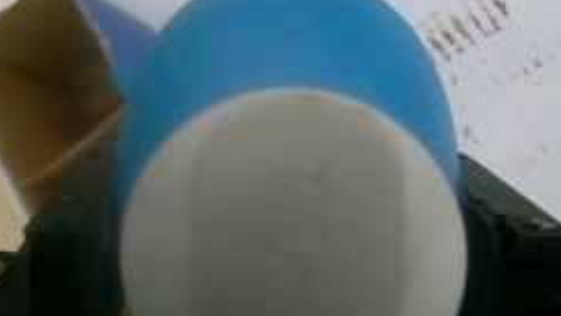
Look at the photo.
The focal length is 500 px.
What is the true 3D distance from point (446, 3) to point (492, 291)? 0.387 metres
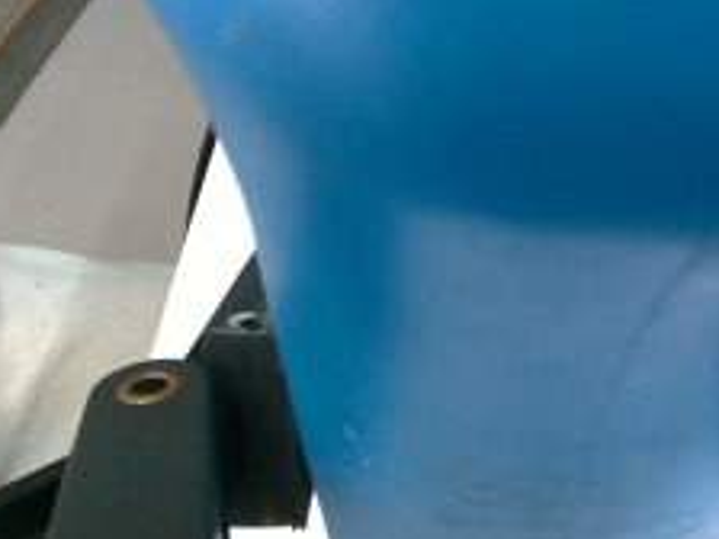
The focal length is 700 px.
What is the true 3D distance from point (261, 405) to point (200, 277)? 0.249 metres
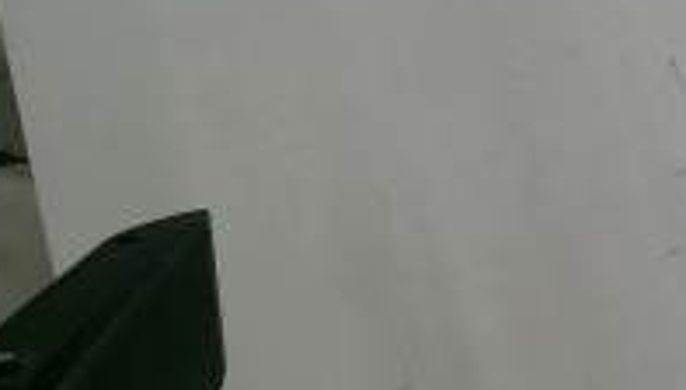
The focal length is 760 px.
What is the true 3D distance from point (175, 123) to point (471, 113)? 0.107 metres
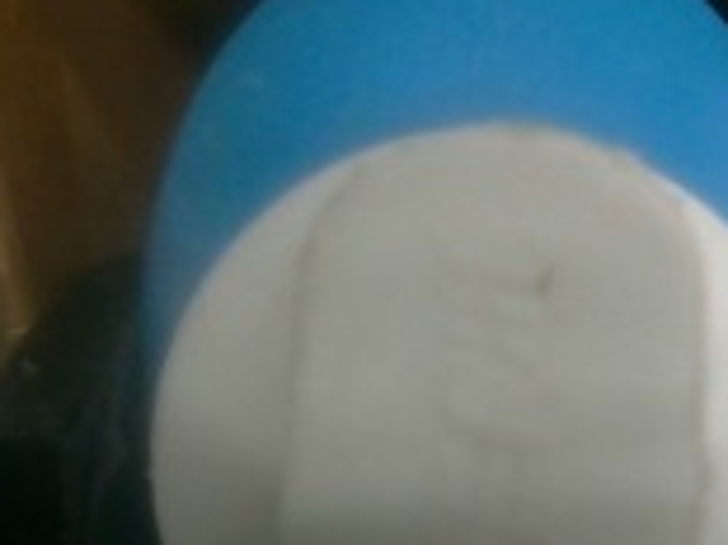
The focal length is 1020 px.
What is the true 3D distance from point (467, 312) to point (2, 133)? 0.060 metres
